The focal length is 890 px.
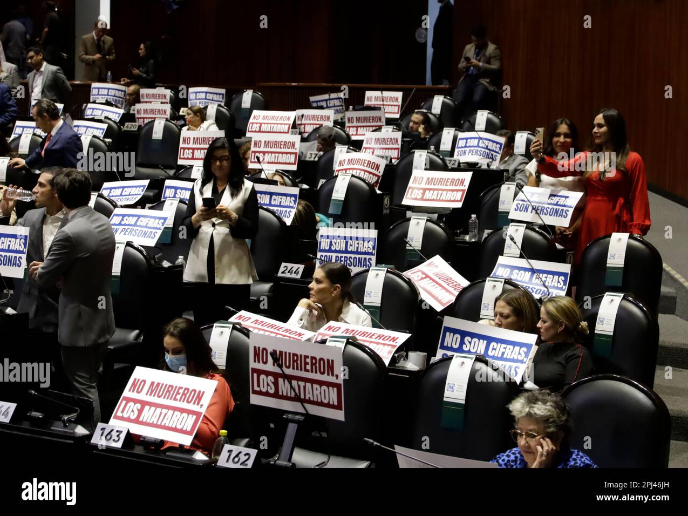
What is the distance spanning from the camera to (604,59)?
9.15m

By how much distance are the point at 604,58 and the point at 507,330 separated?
6283mm

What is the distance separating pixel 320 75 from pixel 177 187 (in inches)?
298

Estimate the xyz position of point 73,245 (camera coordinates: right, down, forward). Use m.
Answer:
(-1.26, -0.06, 4.13)

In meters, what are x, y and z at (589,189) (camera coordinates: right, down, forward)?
(1.48, -0.41, 5.35)

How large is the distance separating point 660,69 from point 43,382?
633cm

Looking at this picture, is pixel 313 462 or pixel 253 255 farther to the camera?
pixel 253 255

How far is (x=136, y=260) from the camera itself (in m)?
4.87

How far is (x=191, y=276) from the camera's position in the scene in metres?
5.13

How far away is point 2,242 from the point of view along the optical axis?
15.4 ft

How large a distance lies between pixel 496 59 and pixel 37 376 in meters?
8.03

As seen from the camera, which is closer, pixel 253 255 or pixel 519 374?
pixel 519 374

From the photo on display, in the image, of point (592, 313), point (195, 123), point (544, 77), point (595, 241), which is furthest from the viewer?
point (544, 77)

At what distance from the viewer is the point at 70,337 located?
421 centimetres

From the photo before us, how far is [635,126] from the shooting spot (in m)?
8.60

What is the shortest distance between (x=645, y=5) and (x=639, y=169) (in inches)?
160

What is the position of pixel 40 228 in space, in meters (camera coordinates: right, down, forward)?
(-1.56, -0.15, 4.57)

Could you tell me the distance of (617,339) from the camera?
3.90 metres

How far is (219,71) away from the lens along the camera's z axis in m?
14.3

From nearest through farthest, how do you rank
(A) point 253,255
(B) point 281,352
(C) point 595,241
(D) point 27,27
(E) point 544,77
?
(B) point 281,352 → (C) point 595,241 → (A) point 253,255 → (E) point 544,77 → (D) point 27,27

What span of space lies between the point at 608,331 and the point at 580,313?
162 millimetres

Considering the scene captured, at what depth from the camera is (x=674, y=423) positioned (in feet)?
14.7

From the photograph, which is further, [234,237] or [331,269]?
[234,237]
